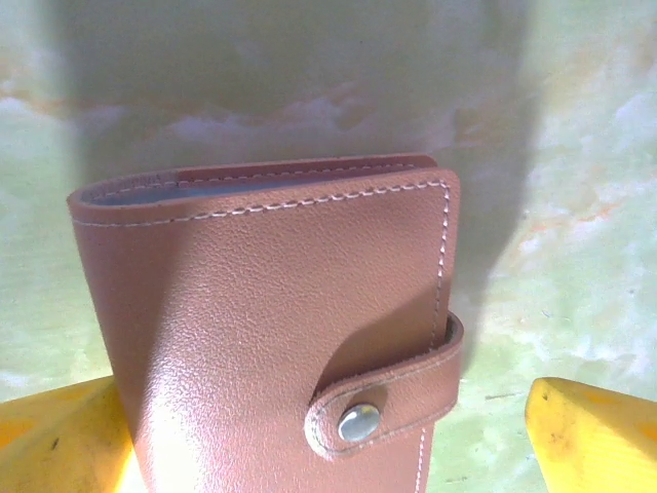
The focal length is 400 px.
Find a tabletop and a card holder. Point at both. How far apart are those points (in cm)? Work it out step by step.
Tabletop: pixel (575, 205), depth ~ 11.4 cm
Card holder: pixel (277, 318), depth ~ 7.7 cm
Difference in the image plane ~ 8.4 cm
Depth difference = 11.4 - 7.7 = 3.7 cm
Straight-line distance = sqrt(difference in the image plane**2 + depth difference**2) = sqrt(8.4**2 + 3.7**2) = 9.2 cm
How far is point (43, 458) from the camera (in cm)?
6.5
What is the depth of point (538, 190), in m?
0.109
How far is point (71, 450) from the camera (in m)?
0.071
